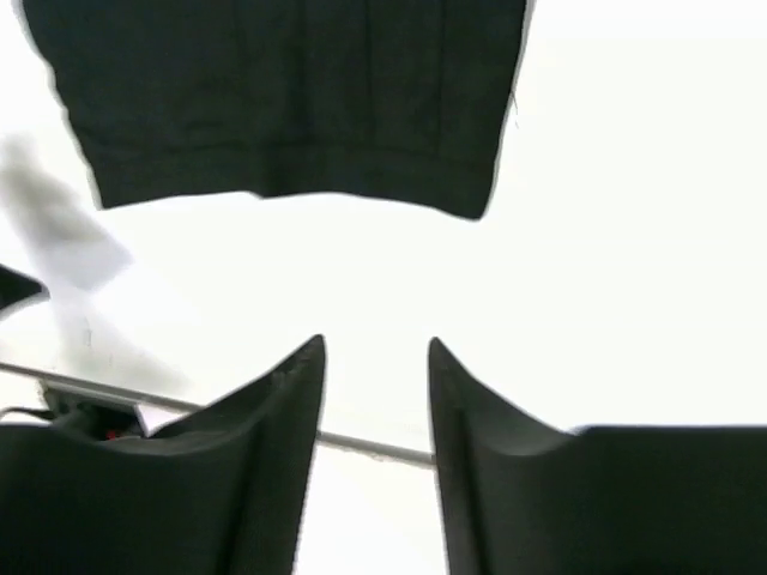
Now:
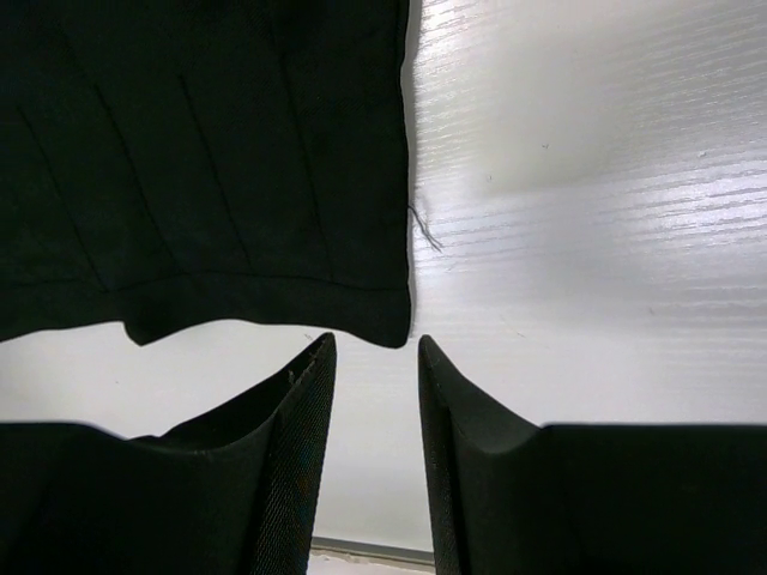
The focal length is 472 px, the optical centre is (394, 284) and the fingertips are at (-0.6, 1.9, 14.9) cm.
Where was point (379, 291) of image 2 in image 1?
[469, 169]
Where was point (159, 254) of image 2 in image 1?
[302, 122]
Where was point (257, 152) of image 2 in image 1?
[407, 37]
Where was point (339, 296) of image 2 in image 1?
[437, 171]
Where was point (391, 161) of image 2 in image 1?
[506, 51]
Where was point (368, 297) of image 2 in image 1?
[460, 172]
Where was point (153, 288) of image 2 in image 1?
[287, 152]
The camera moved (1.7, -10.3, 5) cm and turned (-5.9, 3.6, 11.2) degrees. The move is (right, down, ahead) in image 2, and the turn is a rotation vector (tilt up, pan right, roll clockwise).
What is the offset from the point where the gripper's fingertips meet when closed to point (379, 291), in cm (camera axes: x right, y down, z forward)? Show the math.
Match in image 1: (469, 169)
Lens distortion: small
Without the rotation = (469, 169) rotated by (5.9, -3.6, -11.2) degrees = (412, 107)
Parallax in y = 107 - 291 = -184 px
Pixels from centre = 107 - 284 = -177 px
Depth = (focal length * move down - pixels from centre * move ahead) / parallax = (472 * (-10.3) - (-177) * 5) / (-184) = (-4861.6 - (-885)) / (-184) = -3976.6 / (-184) = 21.6 cm
Right of the camera = (x - centre x) * depth / focal length = (379 - 394) * 21.6 / 472 = -0.7 cm
Down from the camera = (y - centre y) * depth / focal length = (291 - 284) * 21.6 / 472 = 0.3 cm
Offset = (right, down, depth) - fingertips = (-0.7, 0.3, 21.6) - (-0.6, 1.9, 14.9) = (-0.1, -1.6, 6.7) cm
Between the fingers? no
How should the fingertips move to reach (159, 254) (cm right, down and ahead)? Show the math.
Match in image 1: (302, 122)
Lens distortion: small
Without the rotation = (302, 122) rotated by (5.9, -3.6, -11.2) degrees = (230, 88)
Parallax in y = 88 - 254 = -166 px
Pixels from centre = 88 - 284 = -196 px
Depth = (focal length * move down - pixels from centre * move ahead) / parallax = (472 * (-10.3) - (-196) * 5) / (-166) = (-4861.6 - (-980)) / (-166) = -3881.6 / (-166) = 23.4 cm
Right of the camera = (x - centre x) * depth / focal length = (159 - 394) * 23.4 / 472 = -11.7 cm
Down from the camera = (y - centre y) * depth / focal length = (254 - 284) * 23.4 / 472 = -1.5 cm
Offset = (right, down, depth) - fingertips = (-11.7, -1.5, 23.4) - (-0.6, 1.9, 14.9) = (-11.1, -3.4, 8.5) cm
Between the fingers? no
